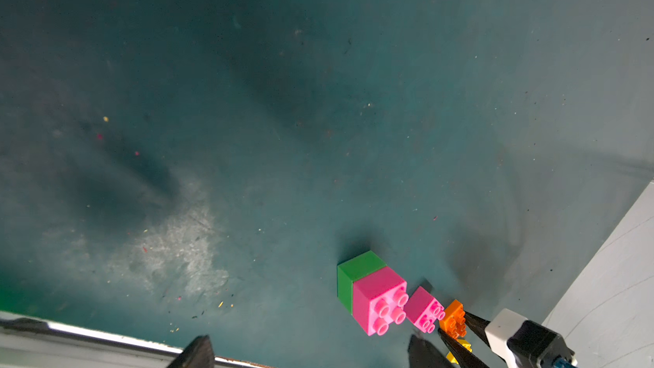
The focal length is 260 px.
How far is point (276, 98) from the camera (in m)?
0.13
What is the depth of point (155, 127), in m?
0.11
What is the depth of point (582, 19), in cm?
23.8
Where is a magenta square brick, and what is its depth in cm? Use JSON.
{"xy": [380, 296], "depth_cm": 16.8}
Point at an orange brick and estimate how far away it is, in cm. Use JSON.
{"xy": [453, 324], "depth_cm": 31.8}
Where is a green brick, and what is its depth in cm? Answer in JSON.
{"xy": [359, 267], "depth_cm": 19.2}
